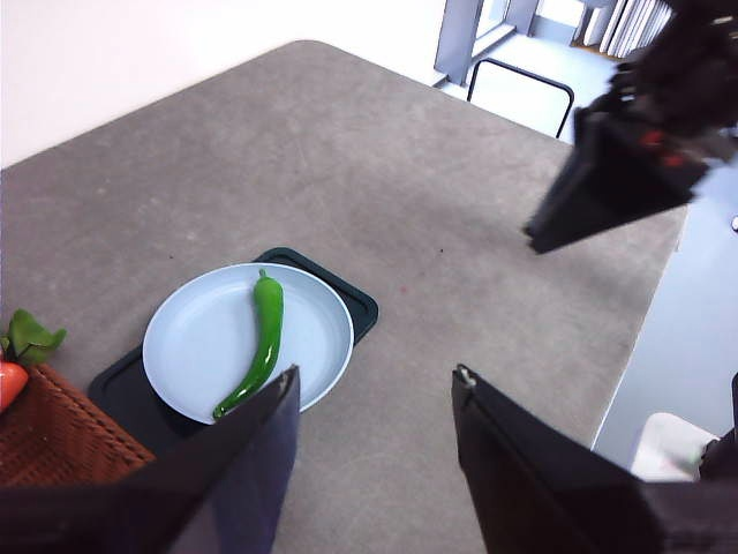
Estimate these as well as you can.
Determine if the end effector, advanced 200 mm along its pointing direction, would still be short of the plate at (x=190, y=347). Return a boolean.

True

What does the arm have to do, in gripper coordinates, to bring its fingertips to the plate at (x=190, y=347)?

18.8 cm left, 18.0 cm down, 35.6 cm forward

